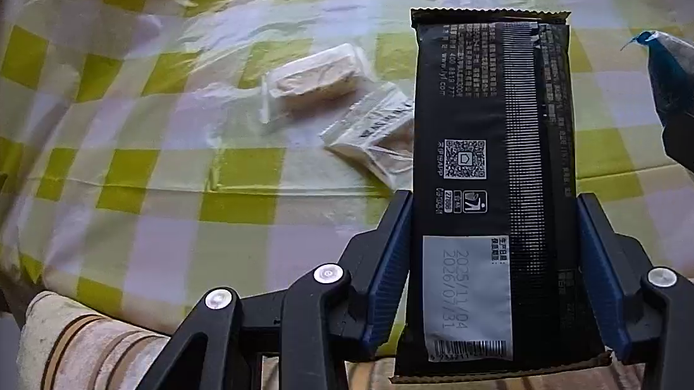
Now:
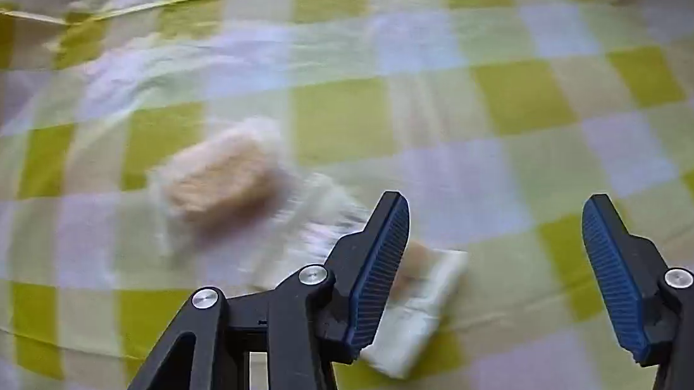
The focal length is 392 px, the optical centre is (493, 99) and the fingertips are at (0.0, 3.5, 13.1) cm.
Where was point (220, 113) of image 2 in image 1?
[322, 44]
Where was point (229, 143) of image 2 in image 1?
[327, 56]
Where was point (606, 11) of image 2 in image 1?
out of view
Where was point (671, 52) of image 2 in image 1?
[690, 30]
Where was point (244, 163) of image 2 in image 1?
[337, 68]
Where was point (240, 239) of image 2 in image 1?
[323, 118]
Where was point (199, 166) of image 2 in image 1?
[302, 69]
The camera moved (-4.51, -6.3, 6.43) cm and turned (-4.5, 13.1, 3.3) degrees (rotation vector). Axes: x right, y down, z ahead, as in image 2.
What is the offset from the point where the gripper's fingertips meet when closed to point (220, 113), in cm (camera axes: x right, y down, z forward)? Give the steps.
Match in image 1: (322, 44)
Lens distortion: too large to triangulate
Depth by eye ≈ 18.6 cm
Right of the camera ≈ -15.7 cm
Down from the camera ≈ 0.8 cm
Offset = (right, down, depth) − fingertips = (-15.7, 0.8, 18.6) − (0.0, 3.5, 13.1) = (-15.7, -2.7, 5.5) cm
If I closed now, would that point be between the fingertips? no
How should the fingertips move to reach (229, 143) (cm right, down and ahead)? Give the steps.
Match in image 1: (327, 56)
Lens distortion: too large to triangulate
Depth by eye ≈ 16.3 cm
Right of the camera ≈ -13.2 cm
Down from the camera ≈ 2.2 cm
Offset = (right, down, depth) − fingertips = (-13.2, 2.2, 16.3) − (0.0, 3.5, 13.1) = (-13.2, -1.3, 3.2) cm
If I closed now, would that point be between the fingertips? no
